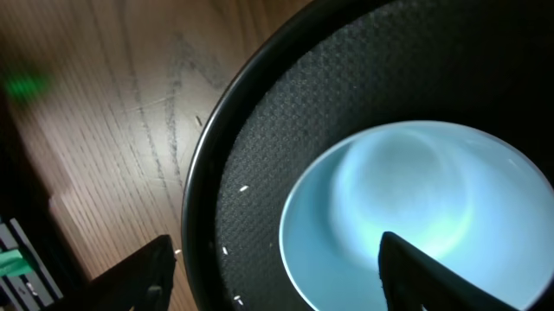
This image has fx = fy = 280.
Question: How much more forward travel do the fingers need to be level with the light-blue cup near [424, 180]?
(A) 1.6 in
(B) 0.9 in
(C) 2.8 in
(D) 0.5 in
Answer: C

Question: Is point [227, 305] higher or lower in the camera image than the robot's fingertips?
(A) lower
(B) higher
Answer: A

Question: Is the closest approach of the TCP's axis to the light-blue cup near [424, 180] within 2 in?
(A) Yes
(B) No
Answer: B

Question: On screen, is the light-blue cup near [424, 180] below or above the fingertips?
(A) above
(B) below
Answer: A

